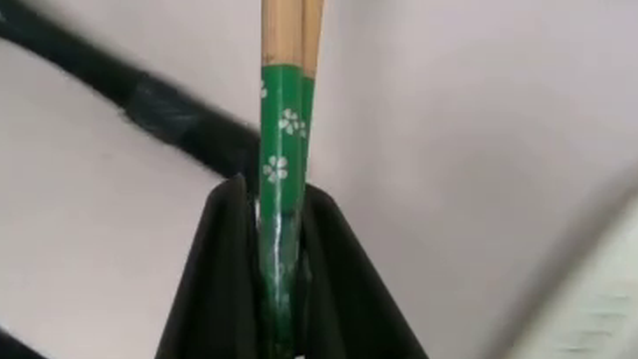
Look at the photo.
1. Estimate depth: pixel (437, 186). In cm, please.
19.3
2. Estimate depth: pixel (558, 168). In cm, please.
20.2
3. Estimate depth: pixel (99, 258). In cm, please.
16.8
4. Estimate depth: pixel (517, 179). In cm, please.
19.9
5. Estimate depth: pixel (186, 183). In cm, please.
17.5
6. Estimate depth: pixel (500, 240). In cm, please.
19.7
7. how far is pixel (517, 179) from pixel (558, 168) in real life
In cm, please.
1.4
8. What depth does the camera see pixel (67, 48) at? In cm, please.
15.4
